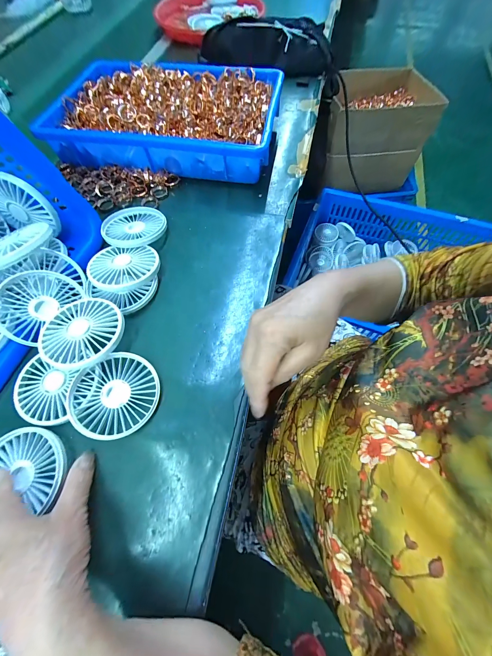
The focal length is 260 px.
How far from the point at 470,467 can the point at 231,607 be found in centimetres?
93.4

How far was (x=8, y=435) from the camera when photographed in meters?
0.261

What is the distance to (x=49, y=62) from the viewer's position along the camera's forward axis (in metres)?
0.682

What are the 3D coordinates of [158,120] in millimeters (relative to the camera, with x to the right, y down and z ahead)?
(-136, -322, 400)

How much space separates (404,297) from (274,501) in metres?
0.326

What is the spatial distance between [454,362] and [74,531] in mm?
319

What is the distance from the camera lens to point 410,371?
21.4cm

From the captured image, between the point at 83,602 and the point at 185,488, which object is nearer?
the point at 83,602

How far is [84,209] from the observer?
0.343 meters

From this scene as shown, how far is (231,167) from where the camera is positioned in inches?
15.08

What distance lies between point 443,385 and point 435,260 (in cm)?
17.2

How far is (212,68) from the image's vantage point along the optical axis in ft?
1.429

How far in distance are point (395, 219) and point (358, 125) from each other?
0.316 meters

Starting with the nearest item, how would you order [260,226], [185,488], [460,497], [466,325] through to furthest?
[460,497], [466,325], [185,488], [260,226]

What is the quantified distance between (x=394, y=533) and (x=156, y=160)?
1.644 feet

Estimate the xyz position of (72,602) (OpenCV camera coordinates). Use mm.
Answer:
(-114, 180, 169)

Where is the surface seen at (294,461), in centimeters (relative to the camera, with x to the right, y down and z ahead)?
(5.6, 15.4, 29.7)

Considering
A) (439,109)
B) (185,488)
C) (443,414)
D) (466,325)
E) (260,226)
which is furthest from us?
(439,109)

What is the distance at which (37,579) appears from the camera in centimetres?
16.7

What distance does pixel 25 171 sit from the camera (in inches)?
11.76

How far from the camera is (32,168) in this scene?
0.299 m

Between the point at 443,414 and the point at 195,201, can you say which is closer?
the point at 443,414

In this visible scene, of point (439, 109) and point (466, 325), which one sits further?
point (439, 109)
